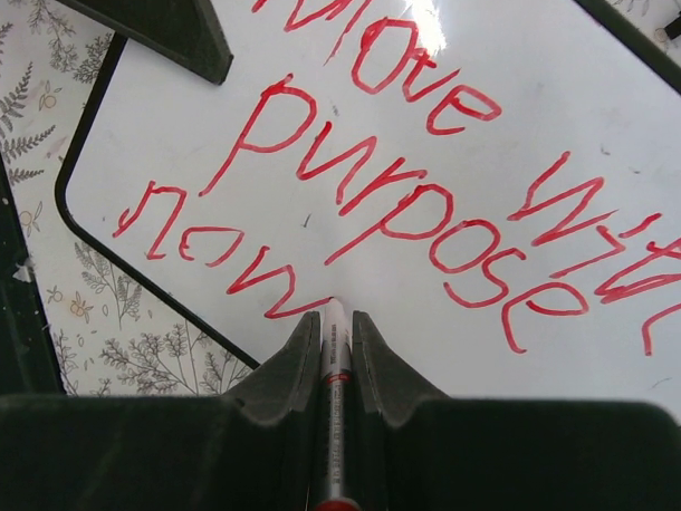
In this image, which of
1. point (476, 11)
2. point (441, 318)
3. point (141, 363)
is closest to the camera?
point (476, 11)

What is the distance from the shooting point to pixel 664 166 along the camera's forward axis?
0.523ft

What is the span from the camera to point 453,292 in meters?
0.190

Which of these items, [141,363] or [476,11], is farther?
[141,363]

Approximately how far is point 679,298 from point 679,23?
17.2cm

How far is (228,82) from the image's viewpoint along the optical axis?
178mm

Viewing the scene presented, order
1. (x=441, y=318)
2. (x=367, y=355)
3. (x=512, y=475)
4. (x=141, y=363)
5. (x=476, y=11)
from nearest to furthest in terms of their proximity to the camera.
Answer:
(x=512, y=475) < (x=367, y=355) < (x=476, y=11) < (x=441, y=318) < (x=141, y=363)

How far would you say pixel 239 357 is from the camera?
0.749ft

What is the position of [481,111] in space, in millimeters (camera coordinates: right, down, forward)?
(53, -54, 164)

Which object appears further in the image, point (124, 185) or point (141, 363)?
point (141, 363)

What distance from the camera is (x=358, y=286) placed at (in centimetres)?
19.8

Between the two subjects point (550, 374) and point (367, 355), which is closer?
point (367, 355)

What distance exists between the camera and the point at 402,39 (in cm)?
16.1

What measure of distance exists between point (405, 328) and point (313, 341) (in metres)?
0.093

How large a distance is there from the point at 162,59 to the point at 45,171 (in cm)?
14.1

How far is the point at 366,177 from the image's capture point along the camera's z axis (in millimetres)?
180

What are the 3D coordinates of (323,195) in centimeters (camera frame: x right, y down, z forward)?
(-0.7, -2.5, 18.6)

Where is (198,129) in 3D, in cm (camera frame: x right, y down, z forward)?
(-6.1, -5.3, 18.8)

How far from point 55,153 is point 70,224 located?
7.9 centimetres

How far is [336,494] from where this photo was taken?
0.077 metres

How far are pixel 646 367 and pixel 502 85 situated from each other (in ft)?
0.440

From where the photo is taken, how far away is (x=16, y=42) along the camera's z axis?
0.897ft

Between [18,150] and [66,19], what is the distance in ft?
0.283
